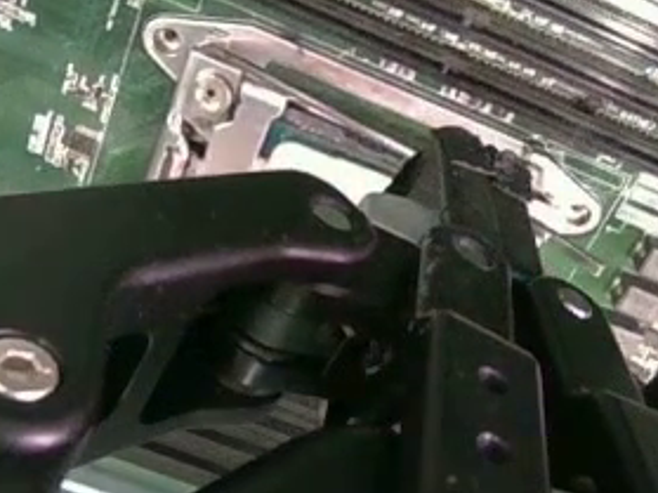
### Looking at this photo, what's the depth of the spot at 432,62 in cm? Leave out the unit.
18.7

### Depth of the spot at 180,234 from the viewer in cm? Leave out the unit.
9.5

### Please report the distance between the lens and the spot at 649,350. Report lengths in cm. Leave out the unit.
21.5

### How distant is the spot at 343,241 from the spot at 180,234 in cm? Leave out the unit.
2.1

